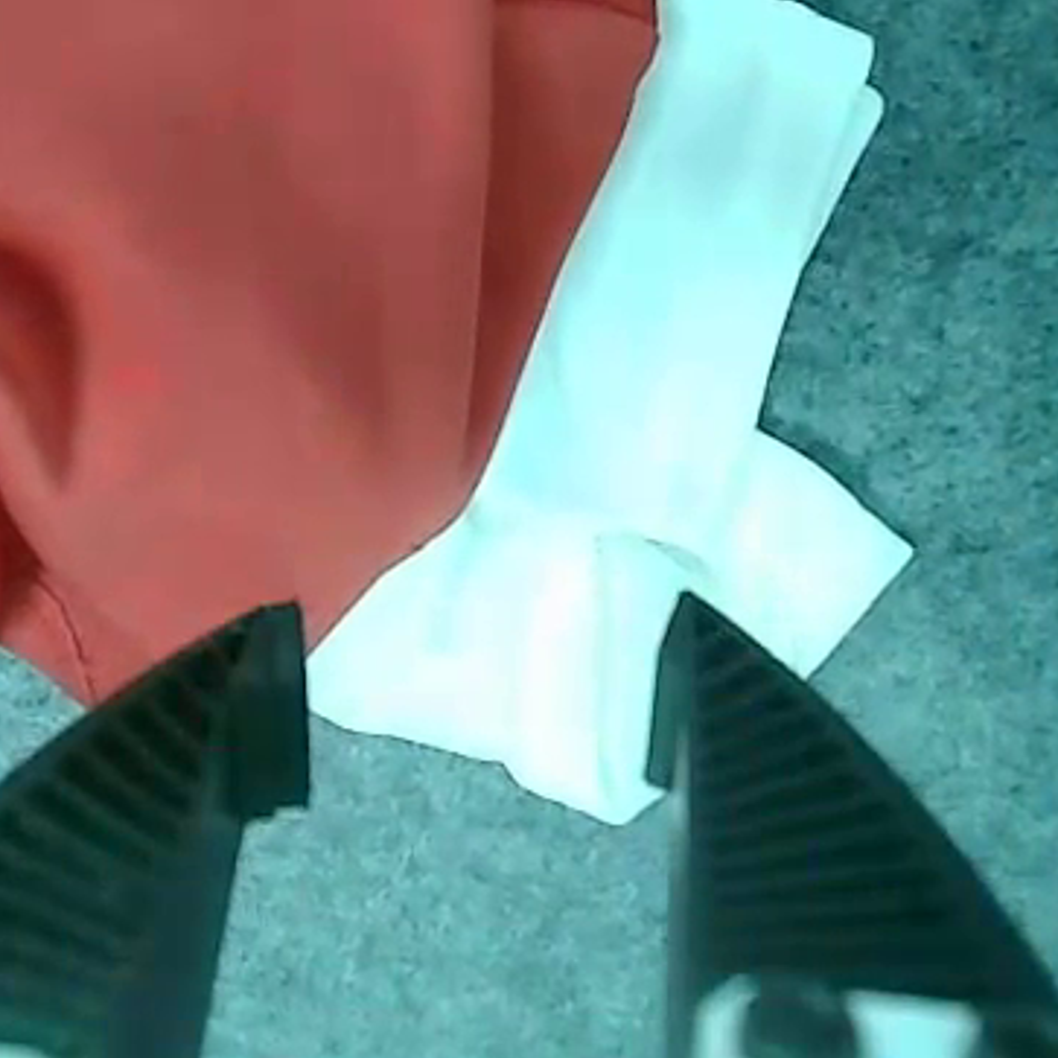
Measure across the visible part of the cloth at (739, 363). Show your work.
True size ~ 12.3 cm
Edges: (519, 780), (879, 100)
Apparent size = sqrt((879 - 519)**2 + (780 - 100)**2) = 769 px
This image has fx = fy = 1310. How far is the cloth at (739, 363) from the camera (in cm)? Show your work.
Depth = focal length * true size / apparent size = 1310 * 12.3 / 769 = 21.0 cm
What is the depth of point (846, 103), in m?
0.200
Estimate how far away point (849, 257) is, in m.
0.222
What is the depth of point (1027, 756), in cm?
23.7
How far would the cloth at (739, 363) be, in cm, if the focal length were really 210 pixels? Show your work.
Depth = focal length * true size / apparent size = 210 * 12.3 / 769 = 3.4 cm
